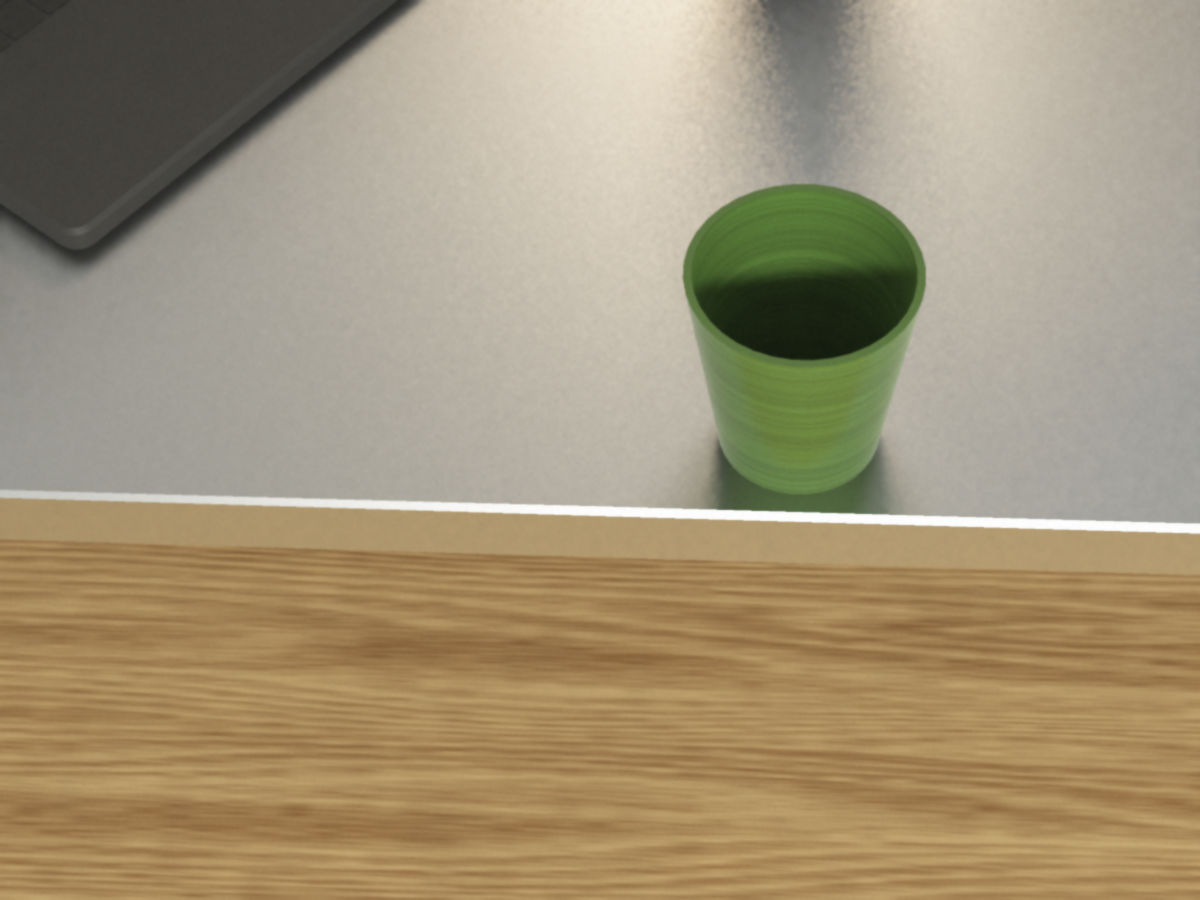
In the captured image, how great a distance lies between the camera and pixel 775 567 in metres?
2.237

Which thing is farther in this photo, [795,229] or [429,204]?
[429,204]

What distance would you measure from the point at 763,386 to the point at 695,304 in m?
0.037

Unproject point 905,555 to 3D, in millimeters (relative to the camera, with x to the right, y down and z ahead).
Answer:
(112, 39, 1189)

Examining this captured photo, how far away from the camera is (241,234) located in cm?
126.6

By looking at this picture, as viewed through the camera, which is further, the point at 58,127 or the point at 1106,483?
the point at 58,127

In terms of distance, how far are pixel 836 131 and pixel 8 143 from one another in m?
0.327

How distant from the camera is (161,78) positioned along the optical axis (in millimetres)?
1302

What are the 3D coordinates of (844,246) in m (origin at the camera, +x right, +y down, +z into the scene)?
(0.088, -0.073, 1.167)

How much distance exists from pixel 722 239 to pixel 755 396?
62 millimetres

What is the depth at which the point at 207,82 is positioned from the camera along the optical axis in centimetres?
130.0

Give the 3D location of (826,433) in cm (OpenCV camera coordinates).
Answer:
(8.0, -0.6, 114.4)

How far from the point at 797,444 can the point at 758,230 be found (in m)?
0.079

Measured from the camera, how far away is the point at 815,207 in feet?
3.802

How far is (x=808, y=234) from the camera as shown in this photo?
1.168m

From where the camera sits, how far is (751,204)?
1153 millimetres

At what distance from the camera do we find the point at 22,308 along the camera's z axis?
1.245 metres

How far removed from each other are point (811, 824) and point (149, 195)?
3.135 ft

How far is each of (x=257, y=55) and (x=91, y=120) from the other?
72mm

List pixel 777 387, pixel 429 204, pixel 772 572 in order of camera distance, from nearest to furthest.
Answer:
1. pixel 777 387
2. pixel 429 204
3. pixel 772 572

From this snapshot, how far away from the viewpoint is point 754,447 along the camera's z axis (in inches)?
45.70

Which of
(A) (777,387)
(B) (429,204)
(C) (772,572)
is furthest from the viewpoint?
(C) (772,572)

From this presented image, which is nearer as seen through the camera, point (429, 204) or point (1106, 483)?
point (1106, 483)
